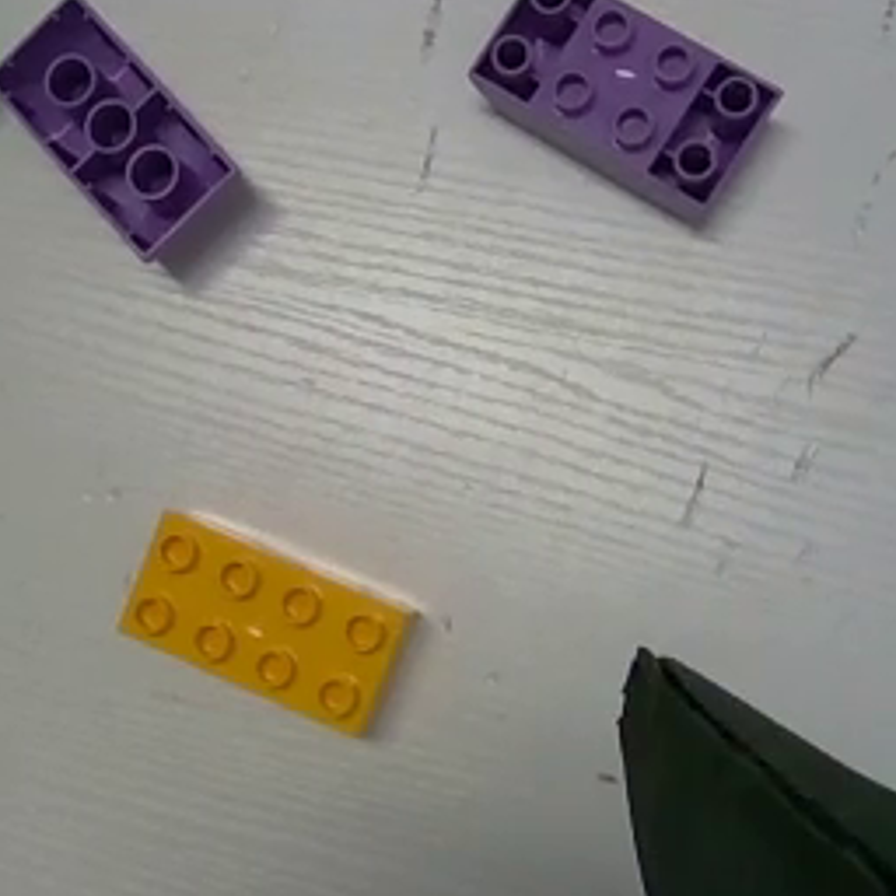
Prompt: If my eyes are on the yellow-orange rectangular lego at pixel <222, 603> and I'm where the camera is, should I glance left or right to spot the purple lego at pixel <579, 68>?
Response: right

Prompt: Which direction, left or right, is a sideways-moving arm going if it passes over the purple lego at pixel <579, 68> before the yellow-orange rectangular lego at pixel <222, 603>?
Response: left

